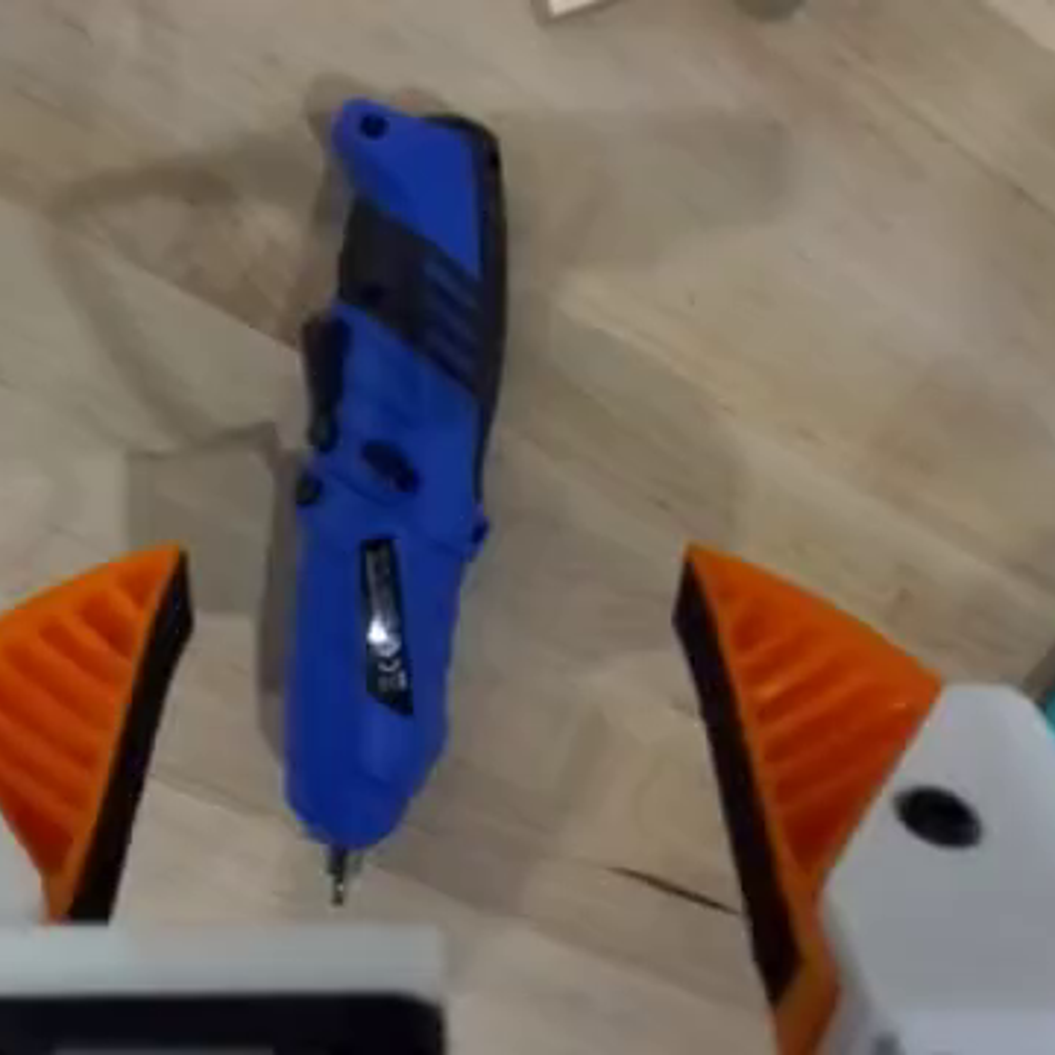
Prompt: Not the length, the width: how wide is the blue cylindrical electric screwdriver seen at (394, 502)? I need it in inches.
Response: 1.9 inches

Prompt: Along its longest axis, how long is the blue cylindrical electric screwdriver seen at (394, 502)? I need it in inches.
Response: 7.8 inches

